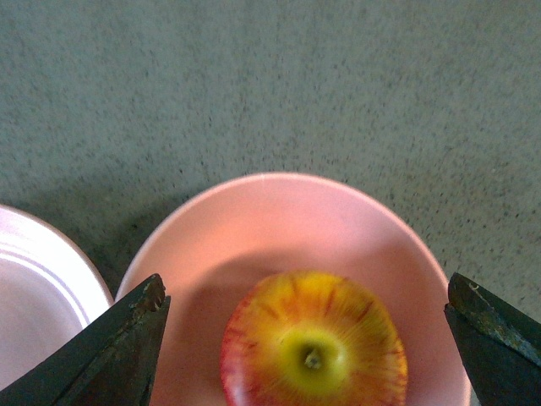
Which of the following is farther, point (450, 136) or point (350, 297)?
point (450, 136)

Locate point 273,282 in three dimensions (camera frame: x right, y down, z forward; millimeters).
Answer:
(1, 28, 126)

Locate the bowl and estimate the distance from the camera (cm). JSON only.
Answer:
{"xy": [279, 212], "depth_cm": 16.2}

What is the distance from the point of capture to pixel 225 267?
170 mm

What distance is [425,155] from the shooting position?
0.240 m

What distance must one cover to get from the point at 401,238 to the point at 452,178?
0.121 m

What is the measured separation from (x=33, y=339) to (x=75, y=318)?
0.070 feet

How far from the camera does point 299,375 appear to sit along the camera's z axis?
0.109m

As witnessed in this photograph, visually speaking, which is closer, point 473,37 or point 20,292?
point 20,292

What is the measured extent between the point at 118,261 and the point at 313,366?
0.393ft

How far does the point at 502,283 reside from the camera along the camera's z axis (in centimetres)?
20.2

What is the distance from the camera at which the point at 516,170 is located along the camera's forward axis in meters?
0.243

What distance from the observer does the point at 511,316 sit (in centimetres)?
7.8

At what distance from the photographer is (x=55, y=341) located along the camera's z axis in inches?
6.10

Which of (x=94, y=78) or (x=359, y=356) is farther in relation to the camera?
(x=94, y=78)

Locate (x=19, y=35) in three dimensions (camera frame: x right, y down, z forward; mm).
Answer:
(-192, -132, 257)

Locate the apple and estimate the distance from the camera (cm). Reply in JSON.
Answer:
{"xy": [314, 350], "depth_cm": 11.2}

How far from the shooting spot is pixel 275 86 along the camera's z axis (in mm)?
257

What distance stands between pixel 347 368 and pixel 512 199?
196 mm
